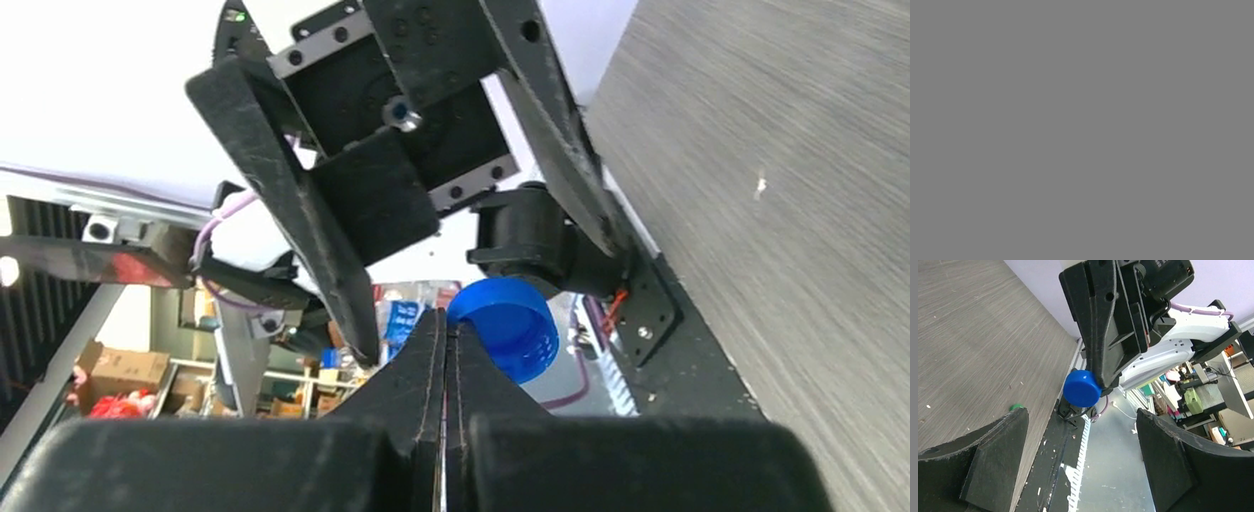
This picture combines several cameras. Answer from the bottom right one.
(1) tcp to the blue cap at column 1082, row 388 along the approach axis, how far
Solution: About 1.7 cm.
